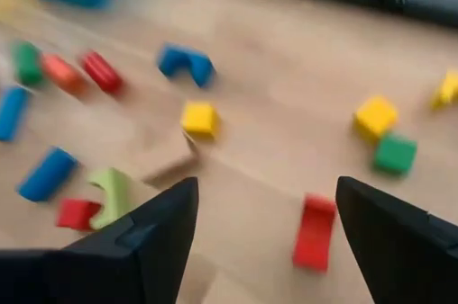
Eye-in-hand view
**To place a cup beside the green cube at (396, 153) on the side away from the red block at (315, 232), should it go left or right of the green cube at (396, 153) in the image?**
right

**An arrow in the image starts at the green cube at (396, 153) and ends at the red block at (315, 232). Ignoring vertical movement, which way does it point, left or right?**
left

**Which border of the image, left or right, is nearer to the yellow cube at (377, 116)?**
right

